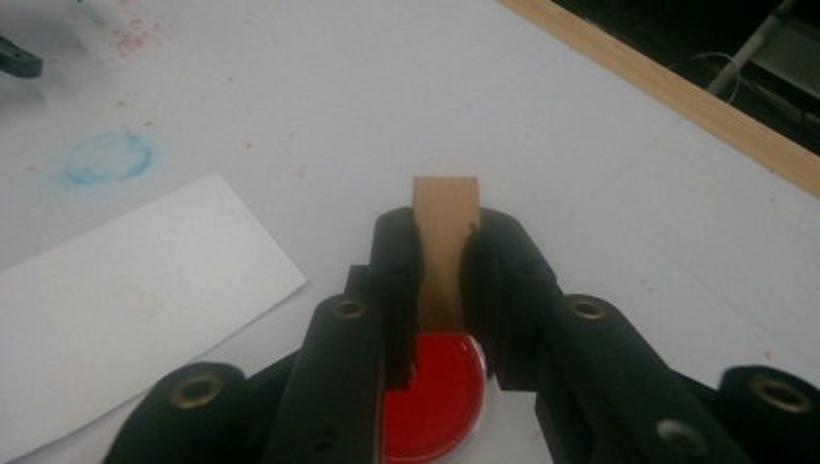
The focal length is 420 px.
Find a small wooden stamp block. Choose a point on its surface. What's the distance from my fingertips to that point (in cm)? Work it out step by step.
Where the fingertips would meet: at (442, 264), depth ≈ 11.2 cm
Small wooden stamp block: at (445, 219), depth ≈ 10.8 cm
Forward = object depth − fingertip depth = 10.8 − 11.2 = -0.4 cm
Right of the fingertips ≈ 0.1 cm
Down from the fingertips ≈ -1.2 cm
Total distance = √(forward² + right² + down²) = √((-0.4)² + 0.1² + (-1.2)²) = 1.3 cm
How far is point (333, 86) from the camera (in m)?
0.33
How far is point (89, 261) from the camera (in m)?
0.22
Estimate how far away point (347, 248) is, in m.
0.25
